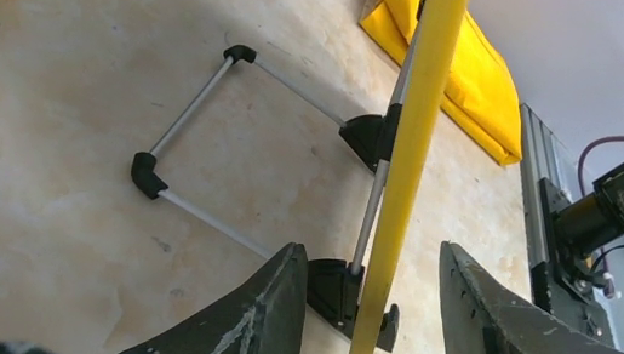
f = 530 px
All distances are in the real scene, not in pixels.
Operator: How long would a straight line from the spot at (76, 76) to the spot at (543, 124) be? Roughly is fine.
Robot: around 774 mm
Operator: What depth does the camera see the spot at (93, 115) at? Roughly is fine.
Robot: around 280 mm
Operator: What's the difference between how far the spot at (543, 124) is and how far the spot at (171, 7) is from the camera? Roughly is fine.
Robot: around 488 mm
